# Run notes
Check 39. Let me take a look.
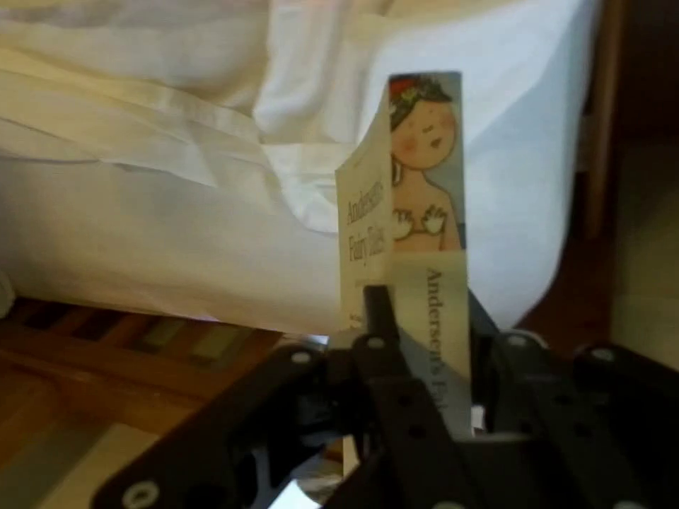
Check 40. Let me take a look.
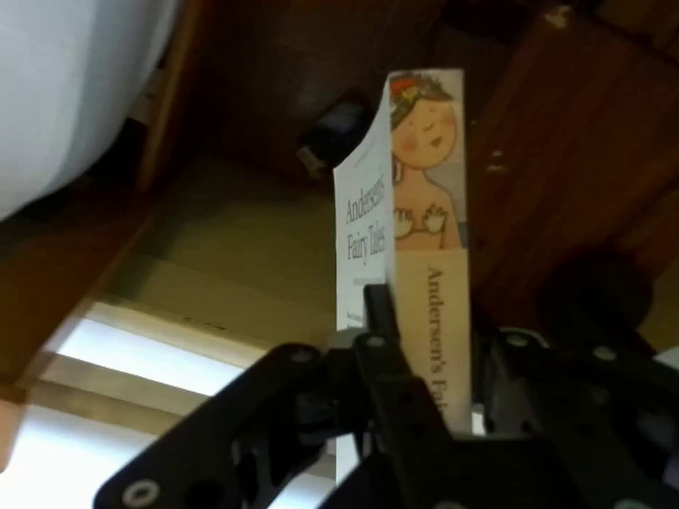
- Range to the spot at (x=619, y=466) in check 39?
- 7.8 cm
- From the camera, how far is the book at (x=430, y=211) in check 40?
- 14.5 cm
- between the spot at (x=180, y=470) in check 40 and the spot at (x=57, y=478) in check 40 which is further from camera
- the spot at (x=57, y=478) in check 40
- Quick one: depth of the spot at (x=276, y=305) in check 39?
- 54.6 cm
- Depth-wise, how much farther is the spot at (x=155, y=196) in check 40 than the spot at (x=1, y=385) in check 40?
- 31.7 cm
